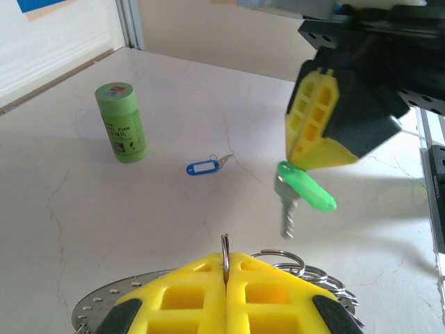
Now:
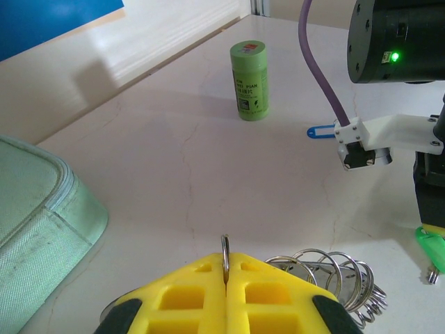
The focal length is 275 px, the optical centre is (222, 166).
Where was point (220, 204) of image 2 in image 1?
[99, 264]
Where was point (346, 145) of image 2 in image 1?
moved
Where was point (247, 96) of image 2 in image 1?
[121, 139]
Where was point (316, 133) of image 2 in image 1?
[195, 170]
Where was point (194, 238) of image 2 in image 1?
[68, 312]
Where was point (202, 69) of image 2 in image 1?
[72, 106]
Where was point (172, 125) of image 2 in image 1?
[35, 175]
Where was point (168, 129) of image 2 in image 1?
[30, 181]
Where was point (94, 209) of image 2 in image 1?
out of view
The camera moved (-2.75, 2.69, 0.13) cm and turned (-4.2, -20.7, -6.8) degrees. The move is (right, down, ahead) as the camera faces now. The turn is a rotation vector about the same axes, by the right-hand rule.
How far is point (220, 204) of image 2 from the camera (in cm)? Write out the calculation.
Match in image 1: (99, 264)
Lens distortion: small
With the camera's turn undone = (99, 264) rotated by (4.2, 20.7, 6.8) degrees = (199, 226)
Shift in y = 226 - 204 = 22 px
Pixels from centre = 226 - 166 = 60 px
Depth = (focal length * move down - pixels from centre * move ahead) / shift = (275 * 2.69 - 60 * 0.13) / 22 = (739.75 - 7.8) / 22 = 731.95 / 22 = 33.3 cm
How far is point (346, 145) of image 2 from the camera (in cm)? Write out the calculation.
Match in image 1: it moved, so can't triangulate
Depth ≈ 23.3 cm
